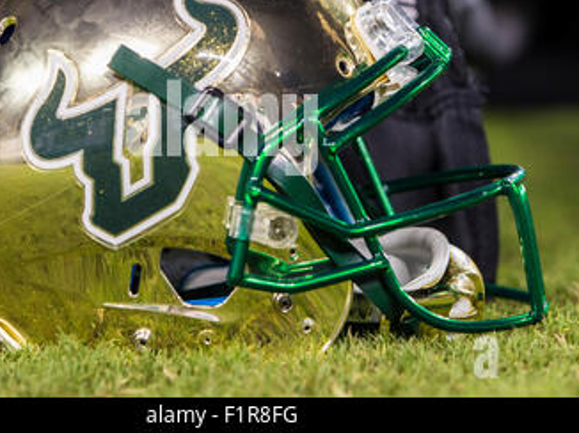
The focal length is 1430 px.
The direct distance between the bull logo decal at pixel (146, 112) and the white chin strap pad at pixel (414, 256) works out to 21 centimetres.
